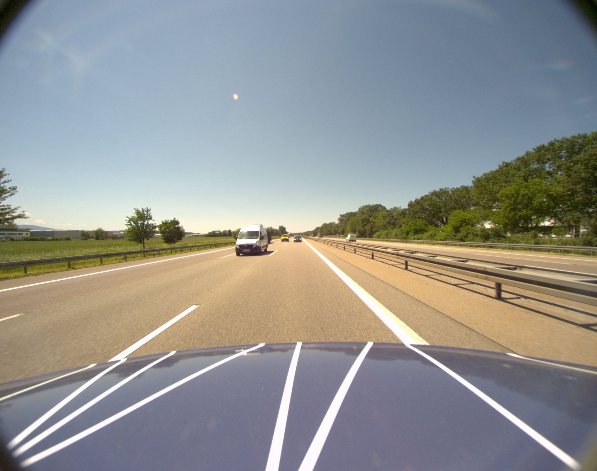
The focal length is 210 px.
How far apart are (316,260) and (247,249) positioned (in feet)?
20.8

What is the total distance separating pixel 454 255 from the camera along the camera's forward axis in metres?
16.5

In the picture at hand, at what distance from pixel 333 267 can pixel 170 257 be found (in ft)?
51.2

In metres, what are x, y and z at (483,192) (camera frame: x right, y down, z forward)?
(37.68, -9.32, 42.93)

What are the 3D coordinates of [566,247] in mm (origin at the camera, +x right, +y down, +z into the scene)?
(22223, 820, 17454)

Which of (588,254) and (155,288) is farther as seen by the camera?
(588,254)

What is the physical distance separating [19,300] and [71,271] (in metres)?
7.41

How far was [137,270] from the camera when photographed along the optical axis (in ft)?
38.1

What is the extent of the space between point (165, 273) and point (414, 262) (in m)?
11.1

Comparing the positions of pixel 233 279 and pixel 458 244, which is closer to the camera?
pixel 233 279

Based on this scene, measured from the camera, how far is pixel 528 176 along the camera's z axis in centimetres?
3774

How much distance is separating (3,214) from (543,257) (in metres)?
39.0

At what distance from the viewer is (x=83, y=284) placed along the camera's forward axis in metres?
8.40

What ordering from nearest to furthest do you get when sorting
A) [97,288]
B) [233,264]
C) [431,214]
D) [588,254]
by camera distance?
[97,288], [233,264], [588,254], [431,214]

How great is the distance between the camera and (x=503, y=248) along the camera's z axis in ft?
81.0

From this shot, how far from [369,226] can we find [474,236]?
4533 cm

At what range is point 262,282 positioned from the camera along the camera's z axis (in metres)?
7.59

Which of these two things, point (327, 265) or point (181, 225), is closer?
point (327, 265)

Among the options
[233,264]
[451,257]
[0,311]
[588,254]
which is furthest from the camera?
[588,254]

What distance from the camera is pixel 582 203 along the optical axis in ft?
59.7

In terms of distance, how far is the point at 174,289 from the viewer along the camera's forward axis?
278 inches

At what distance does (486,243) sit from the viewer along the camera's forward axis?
82.0 ft

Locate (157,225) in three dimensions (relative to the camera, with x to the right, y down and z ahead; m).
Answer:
(-17.95, -1.51, 26.56)
